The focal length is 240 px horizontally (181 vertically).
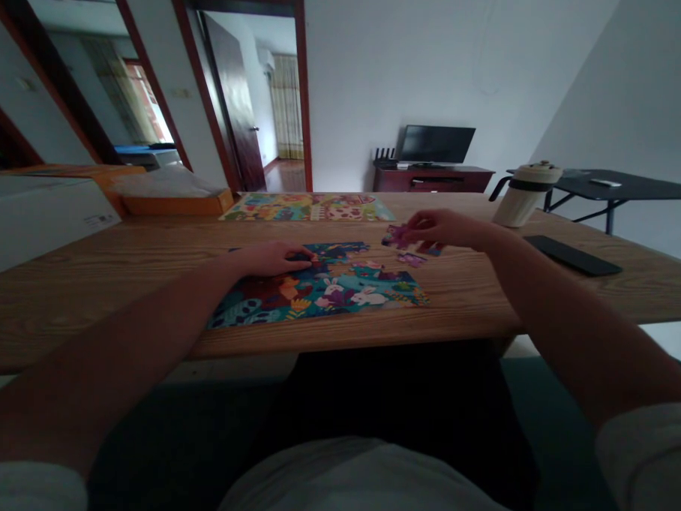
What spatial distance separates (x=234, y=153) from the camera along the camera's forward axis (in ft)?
8.315

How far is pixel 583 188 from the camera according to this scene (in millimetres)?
1416

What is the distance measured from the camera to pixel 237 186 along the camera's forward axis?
275.1 cm

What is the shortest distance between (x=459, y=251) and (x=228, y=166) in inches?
108.71

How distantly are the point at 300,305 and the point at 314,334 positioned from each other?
0.057 m

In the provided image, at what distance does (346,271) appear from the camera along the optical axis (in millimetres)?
406

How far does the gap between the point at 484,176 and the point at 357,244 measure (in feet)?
9.437

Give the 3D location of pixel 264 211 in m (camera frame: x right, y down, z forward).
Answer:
(-0.215, -0.163, 0.669)

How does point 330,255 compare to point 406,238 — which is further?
point 330,255

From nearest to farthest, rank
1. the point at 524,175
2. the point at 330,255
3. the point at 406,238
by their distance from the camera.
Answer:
1. the point at 406,238
2. the point at 330,255
3. the point at 524,175

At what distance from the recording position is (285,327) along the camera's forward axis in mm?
296

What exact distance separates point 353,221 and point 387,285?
1.019 feet

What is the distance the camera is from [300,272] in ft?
1.314

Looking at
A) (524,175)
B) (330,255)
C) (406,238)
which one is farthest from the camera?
(524,175)

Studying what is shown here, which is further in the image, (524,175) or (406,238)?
(524,175)

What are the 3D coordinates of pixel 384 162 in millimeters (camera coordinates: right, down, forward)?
(480, -1347, 2549)

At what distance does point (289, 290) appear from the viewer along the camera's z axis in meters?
0.357

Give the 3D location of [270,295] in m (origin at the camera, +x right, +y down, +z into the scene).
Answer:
(-0.101, 0.076, 0.345)

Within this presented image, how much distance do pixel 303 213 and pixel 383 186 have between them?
6.758 ft

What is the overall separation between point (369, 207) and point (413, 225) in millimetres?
380

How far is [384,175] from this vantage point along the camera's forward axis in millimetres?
2476

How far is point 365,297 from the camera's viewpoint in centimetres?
34.9
